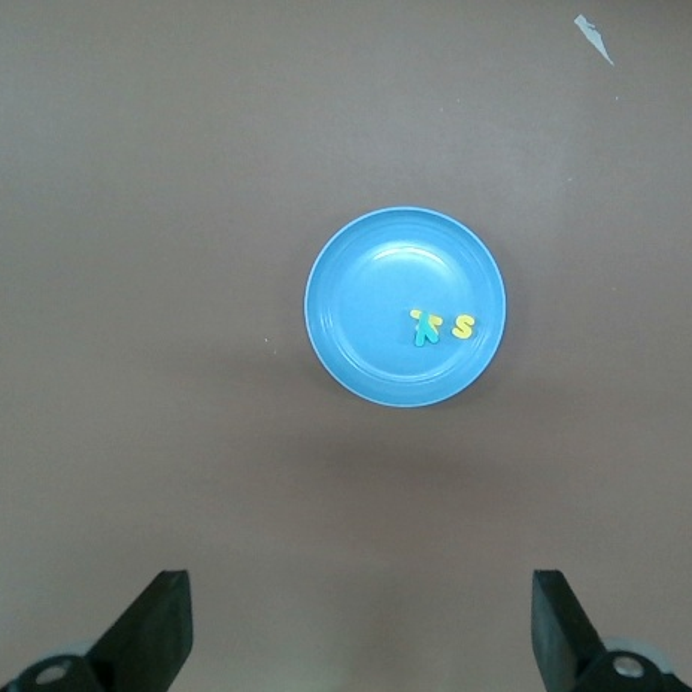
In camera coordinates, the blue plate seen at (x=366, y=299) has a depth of 58.7 centimetres.
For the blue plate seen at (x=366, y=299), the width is 19.8 centimetres.
